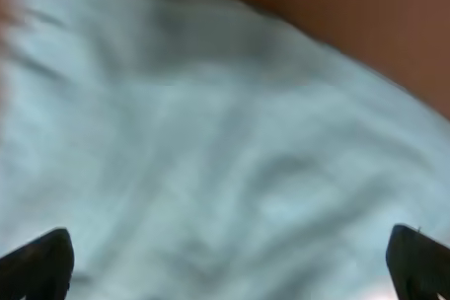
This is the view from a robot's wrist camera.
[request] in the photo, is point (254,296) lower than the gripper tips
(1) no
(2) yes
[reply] 2
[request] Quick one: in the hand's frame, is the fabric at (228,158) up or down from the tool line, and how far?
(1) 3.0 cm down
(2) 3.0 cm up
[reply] 1
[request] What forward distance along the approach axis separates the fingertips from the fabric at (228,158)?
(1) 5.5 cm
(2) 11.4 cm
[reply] 2
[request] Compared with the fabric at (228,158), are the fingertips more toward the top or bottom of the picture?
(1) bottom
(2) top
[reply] 1
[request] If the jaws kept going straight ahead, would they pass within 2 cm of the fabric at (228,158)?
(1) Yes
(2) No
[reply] 2
